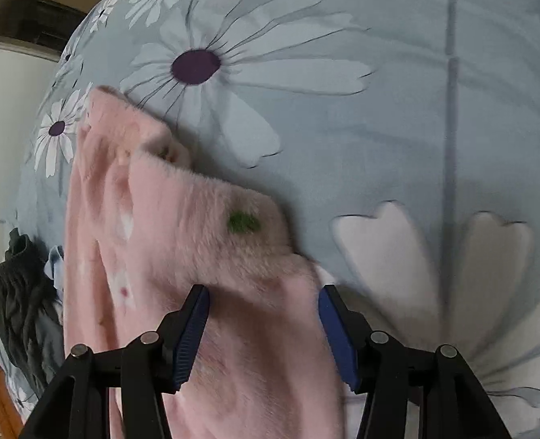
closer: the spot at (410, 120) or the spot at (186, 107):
The spot at (410, 120)
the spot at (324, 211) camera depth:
101 mm
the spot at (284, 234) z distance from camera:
110 mm
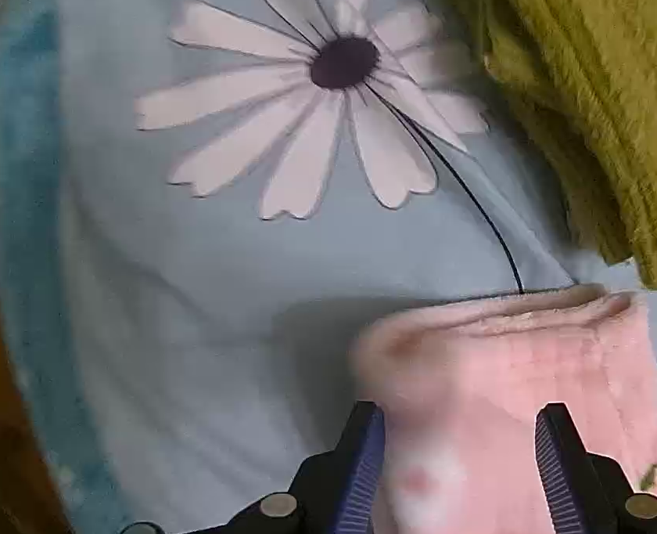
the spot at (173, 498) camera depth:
180 mm
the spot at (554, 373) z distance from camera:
180 mm
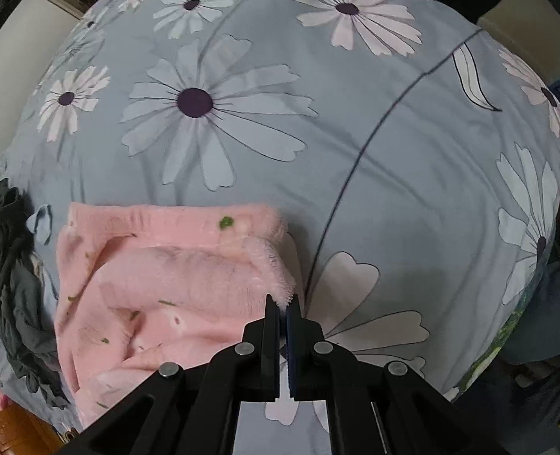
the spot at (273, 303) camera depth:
108 mm
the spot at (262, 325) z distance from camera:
93 mm
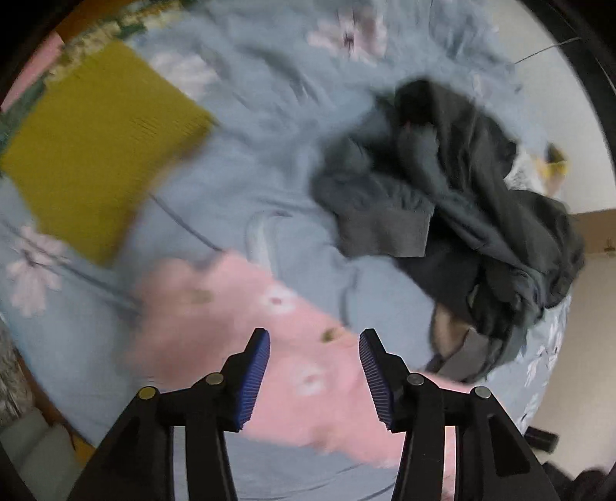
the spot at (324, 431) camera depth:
240 mm
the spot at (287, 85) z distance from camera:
232 mm
